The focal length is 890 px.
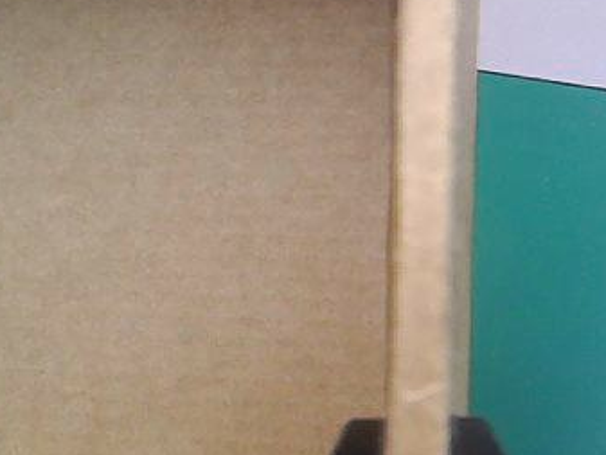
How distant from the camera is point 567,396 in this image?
417mm

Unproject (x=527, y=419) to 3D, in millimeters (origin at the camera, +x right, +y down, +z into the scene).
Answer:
(108, 93, 418)

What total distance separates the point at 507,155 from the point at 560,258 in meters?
0.083

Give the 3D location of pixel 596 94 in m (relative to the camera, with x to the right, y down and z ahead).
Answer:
(0.173, -0.079, 0.512)

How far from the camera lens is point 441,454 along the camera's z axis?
8.3cm

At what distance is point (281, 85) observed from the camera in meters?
0.174

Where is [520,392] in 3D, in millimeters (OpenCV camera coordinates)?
(107, 82, 428)

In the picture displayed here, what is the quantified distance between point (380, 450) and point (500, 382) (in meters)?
0.348

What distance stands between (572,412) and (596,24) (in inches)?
9.34

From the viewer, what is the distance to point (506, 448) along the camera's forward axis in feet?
1.361

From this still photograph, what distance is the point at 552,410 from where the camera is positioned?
415mm

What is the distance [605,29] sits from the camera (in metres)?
0.508

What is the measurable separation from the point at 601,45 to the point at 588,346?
0.604ft

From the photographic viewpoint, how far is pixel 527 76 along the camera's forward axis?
51.7 centimetres

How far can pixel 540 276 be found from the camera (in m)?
0.466

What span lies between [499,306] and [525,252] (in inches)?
1.42

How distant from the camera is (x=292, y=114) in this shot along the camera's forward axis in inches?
6.81
